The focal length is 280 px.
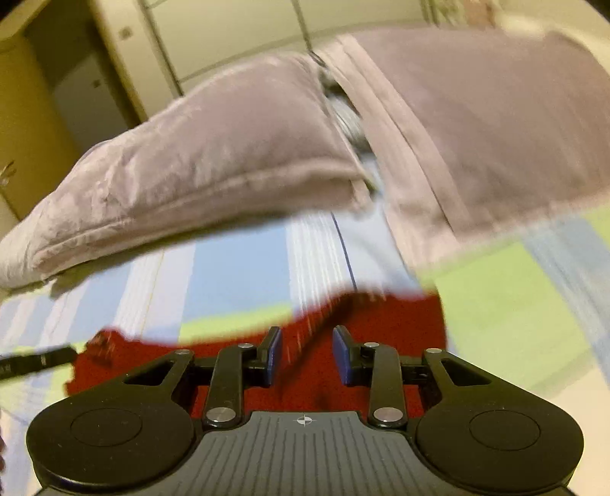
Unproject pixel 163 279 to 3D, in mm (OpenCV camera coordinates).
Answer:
(-221, 24, 408)

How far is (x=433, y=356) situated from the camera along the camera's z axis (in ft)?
0.273

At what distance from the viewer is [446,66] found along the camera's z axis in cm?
32.3

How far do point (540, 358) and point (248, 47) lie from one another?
6.902 ft

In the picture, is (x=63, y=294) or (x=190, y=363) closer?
(x=190, y=363)

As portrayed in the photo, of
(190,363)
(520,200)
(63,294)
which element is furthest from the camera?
(63,294)

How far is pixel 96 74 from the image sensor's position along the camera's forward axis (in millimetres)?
1840

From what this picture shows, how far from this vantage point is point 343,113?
0.397 meters

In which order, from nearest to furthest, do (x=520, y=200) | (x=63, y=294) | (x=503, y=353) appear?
1. (x=503, y=353)
2. (x=520, y=200)
3. (x=63, y=294)

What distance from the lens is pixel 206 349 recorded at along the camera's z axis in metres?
0.294

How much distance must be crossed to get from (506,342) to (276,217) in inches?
13.99

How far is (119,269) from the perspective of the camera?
46.7cm

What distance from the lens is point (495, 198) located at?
0.261 meters

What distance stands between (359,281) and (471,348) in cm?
14.1

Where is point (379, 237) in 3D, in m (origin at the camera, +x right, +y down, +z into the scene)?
(0.092, -0.032, 0.344)

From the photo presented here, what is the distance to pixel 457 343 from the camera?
0.225 metres

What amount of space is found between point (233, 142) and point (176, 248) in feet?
0.694

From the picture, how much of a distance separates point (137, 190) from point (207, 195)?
0.136 m

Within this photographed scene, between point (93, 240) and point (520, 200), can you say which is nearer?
point (520, 200)

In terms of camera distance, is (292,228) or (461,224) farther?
(292,228)

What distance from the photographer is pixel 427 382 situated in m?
0.078

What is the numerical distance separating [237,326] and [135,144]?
400 mm

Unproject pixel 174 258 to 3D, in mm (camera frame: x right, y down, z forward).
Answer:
(-216, -8, 439)
